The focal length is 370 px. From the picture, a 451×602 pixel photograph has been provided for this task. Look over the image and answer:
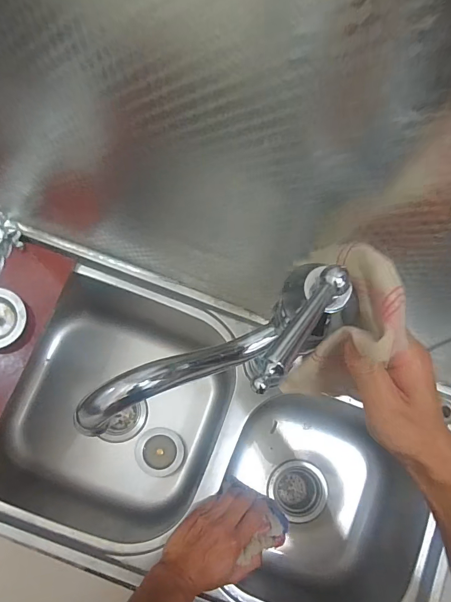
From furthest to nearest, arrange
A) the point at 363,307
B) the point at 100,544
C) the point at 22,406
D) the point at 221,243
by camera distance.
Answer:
the point at 221,243, the point at 22,406, the point at 100,544, the point at 363,307

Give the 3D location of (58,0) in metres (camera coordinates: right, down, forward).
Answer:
(-0.233, -0.398, 0.626)

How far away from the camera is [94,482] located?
2.000 feet

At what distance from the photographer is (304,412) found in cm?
67.4

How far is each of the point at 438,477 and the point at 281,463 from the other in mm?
413

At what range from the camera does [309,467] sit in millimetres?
664

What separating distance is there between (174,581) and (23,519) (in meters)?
0.24

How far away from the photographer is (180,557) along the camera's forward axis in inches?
15.84

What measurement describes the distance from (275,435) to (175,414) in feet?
0.63

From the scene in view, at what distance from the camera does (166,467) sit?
627 millimetres

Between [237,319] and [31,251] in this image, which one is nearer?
[237,319]

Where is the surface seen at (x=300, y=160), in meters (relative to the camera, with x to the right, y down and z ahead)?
(0.135, -0.240, 0.764)

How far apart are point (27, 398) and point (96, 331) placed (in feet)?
0.58

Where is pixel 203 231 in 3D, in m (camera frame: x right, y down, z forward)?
(-0.045, -0.126, 0.804)

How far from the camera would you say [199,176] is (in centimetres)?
77.3

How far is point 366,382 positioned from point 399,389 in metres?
0.02

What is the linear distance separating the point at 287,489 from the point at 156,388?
53.9 centimetres

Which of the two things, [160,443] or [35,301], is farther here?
[35,301]

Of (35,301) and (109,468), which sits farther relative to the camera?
(35,301)

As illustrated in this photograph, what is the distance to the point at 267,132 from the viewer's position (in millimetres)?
754

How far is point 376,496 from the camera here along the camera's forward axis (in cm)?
59.7

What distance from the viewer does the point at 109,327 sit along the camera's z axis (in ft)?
2.44

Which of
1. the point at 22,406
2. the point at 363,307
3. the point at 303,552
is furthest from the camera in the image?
the point at 22,406
